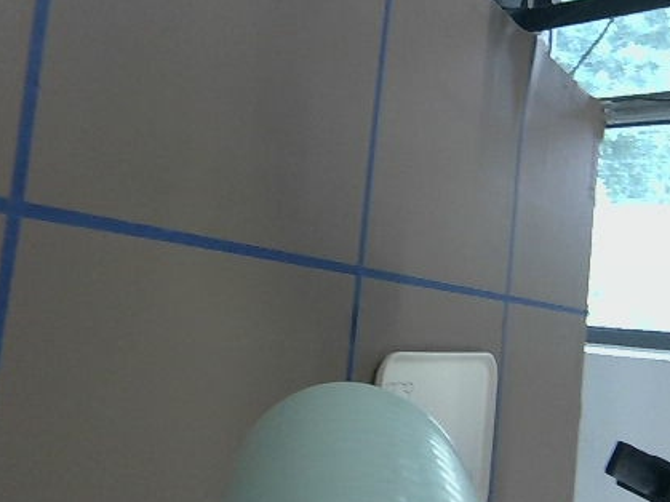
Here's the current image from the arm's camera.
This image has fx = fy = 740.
Weighing the point at (x=131, y=360) against the point at (x=496, y=15) for camera distance, the nearer is the point at (x=131, y=360).
In the comparison between the point at (x=418, y=288) and the point at (x=240, y=5), the closer to the camera is the point at (x=240, y=5).
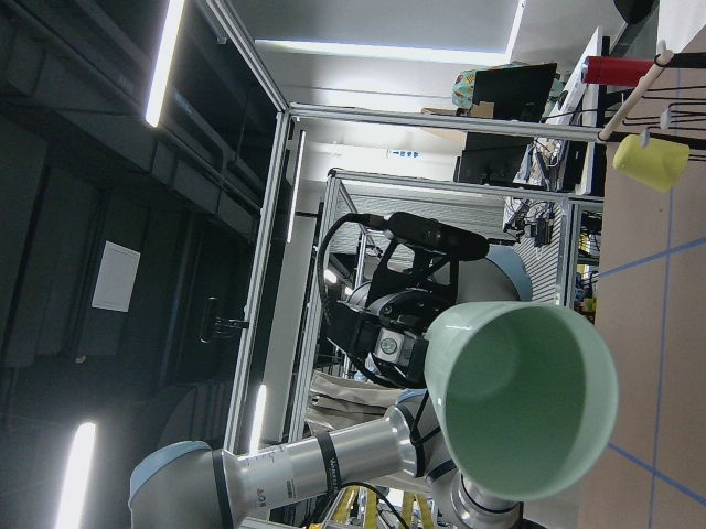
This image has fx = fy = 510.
Weighing the point at (x=692, y=399) against the point at (x=256, y=290) for camera distance, the nearer is the point at (x=692, y=399).
In the comparison between the point at (x=678, y=214) and the point at (x=35, y=76), the closer to the camera is the point at (x=678, y=214).
